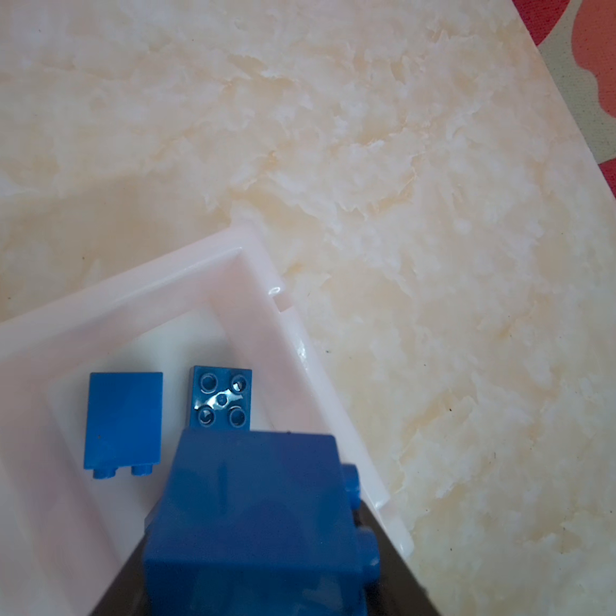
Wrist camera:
How far from the camera would you say the blue brick seen at <125, 395> is? Reply in plain English. -> The blue brick seen at <125, 395> is at a depth of 0.160 meters.
I need the width of the blue brick seen at <125, 395>. Reply in plain English. -> The blue brick seen at <125, 395> measures 0.031 meters across.
